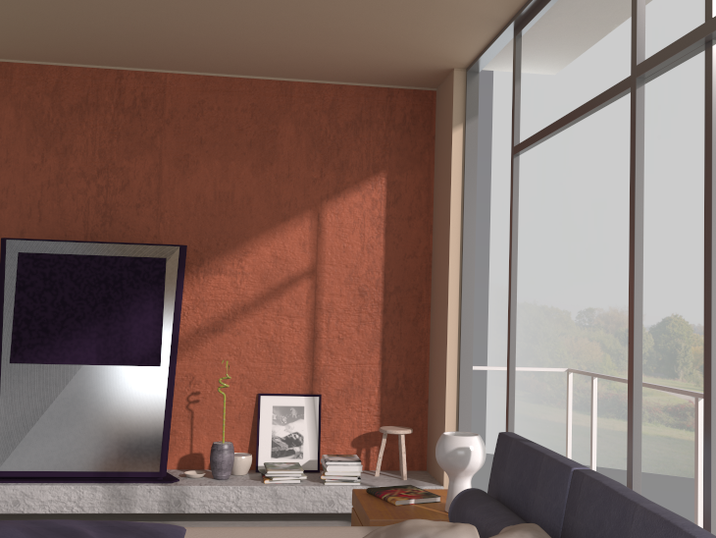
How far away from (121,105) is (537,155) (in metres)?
18.6

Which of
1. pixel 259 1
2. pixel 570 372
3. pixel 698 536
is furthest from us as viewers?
pixel 570 372

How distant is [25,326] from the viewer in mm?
5778

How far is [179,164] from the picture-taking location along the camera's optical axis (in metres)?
6.37

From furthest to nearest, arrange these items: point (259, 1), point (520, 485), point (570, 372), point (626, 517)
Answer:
point (570, 372) → point (259, 1) → point (520, 485) → point (626, 517)

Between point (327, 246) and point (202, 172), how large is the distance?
3.49 feet

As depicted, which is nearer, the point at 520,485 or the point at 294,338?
the point at 520,485

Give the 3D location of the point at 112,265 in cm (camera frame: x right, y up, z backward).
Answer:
(-165, 2, -589)

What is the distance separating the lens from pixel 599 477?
8.62 feet

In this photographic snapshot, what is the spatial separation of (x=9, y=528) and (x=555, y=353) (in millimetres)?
20934

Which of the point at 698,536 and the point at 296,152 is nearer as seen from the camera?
the point at 698,536

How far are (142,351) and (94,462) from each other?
77 cm

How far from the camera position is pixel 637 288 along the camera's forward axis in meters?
3.31

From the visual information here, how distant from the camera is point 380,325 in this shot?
256 inches

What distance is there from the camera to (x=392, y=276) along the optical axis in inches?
257

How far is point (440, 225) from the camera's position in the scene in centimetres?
631

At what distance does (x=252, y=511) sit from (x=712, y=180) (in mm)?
3943

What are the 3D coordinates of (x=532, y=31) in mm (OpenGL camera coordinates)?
(1058, 1440, -5239)

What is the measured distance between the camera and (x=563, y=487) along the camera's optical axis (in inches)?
111

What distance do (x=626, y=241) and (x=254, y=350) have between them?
57.7 feet

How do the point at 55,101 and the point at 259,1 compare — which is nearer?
the point at 259,1

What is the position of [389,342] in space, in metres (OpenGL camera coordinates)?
(0.24, -0.55, -6.50)

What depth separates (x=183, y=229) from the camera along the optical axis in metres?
6.36
